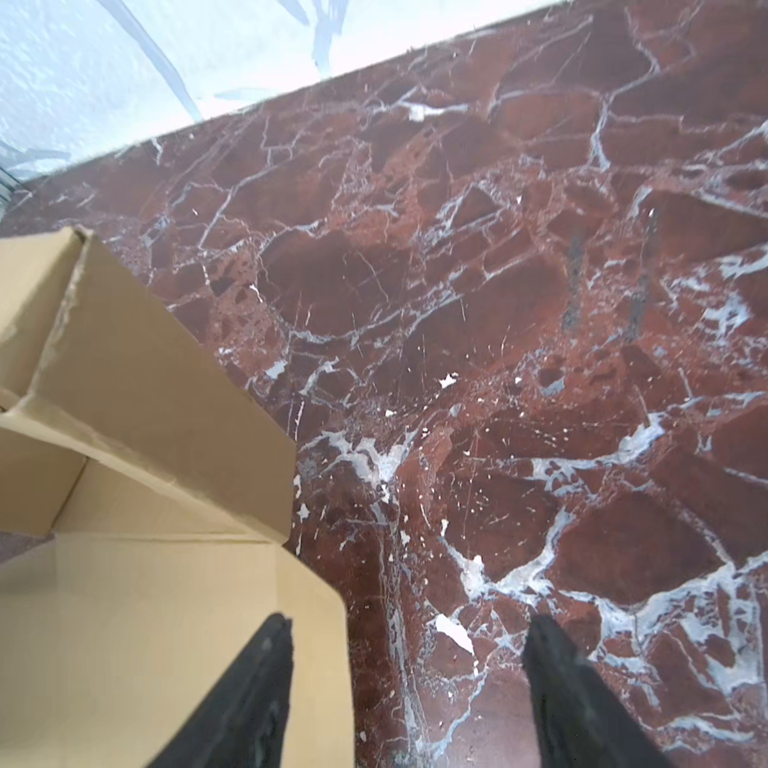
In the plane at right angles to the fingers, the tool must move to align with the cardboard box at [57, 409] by 8.7 cm left and 3.5 cm up.
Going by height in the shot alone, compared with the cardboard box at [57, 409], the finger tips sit lower.
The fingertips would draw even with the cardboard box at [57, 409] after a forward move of 3.1 cm.
